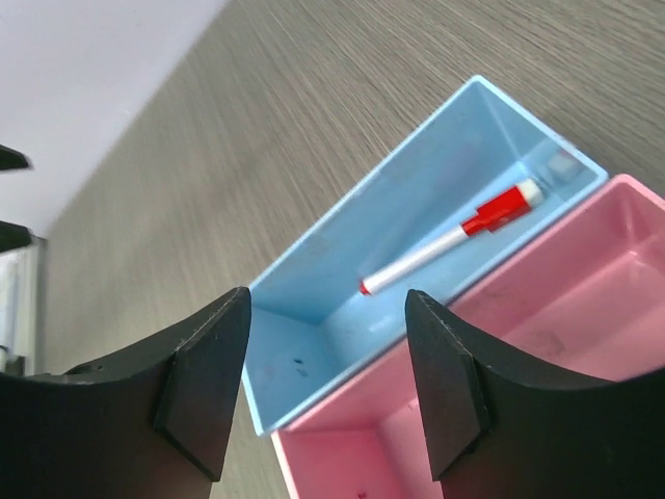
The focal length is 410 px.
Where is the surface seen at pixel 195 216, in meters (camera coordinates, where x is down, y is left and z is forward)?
(-0.031, 0.134, 0.395)

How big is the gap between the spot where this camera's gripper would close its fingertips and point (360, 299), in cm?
10.6

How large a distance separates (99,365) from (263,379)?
0.121m

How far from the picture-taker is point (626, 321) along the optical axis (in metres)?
0.172

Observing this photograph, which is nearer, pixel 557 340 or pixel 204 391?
pixel 204 391

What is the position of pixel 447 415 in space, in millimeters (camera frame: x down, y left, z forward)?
(40, -27, 96)

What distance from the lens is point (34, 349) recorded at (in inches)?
20.82

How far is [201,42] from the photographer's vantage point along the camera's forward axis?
1.649ft

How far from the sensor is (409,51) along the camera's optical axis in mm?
292

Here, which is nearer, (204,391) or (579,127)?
(204,391)

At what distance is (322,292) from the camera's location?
243 millimetres

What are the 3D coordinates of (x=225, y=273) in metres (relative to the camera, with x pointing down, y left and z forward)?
(0.021, 0.091, 0.344)

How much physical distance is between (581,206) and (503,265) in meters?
0.032

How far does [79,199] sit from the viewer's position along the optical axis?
0.595m

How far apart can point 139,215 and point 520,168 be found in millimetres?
409

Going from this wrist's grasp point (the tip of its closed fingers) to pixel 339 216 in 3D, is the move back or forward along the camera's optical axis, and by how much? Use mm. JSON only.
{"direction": "forward", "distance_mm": 61}

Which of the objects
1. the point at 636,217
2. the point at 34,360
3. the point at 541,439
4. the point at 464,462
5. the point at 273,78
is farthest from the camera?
the point at 34,360

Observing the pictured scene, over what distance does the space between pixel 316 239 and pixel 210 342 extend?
11.7 centimetres

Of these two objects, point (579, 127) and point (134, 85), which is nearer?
point (579, 127)

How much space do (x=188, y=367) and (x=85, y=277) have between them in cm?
50.5

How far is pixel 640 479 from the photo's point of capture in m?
0.041

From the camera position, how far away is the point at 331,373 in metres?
0.235

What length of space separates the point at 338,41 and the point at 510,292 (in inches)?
10.76

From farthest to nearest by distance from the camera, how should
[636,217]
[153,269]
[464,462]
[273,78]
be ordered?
[153,269] > [273,78] > [636,217] > [464,462]

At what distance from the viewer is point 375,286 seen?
244mm

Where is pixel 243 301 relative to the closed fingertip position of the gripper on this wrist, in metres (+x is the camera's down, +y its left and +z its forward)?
(0.000, 0.028, -0.012)

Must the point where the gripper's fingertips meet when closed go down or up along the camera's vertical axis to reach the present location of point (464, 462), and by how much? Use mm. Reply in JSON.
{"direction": "down", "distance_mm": 26}
